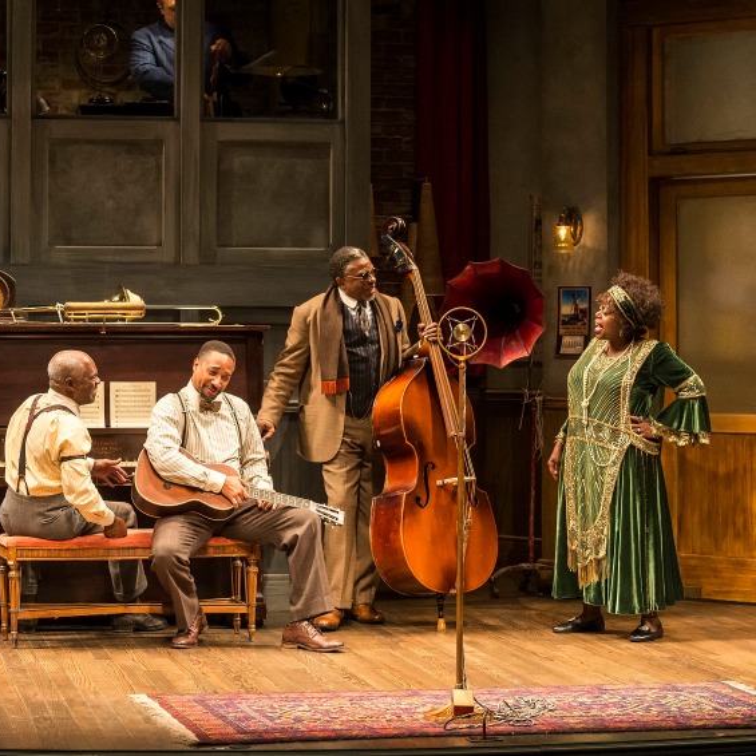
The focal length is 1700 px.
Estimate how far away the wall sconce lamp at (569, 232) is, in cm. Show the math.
Edge pixels: (570, 206), (567, 252)
Physical span ≈ 23.9 cm
Span in pixels = √((570 - 567)² + (252 - 206)²) = 46 px
Depth = focal length × physical span / span in pixels = 1700 × 23.9 / 46 = 883.3 cm
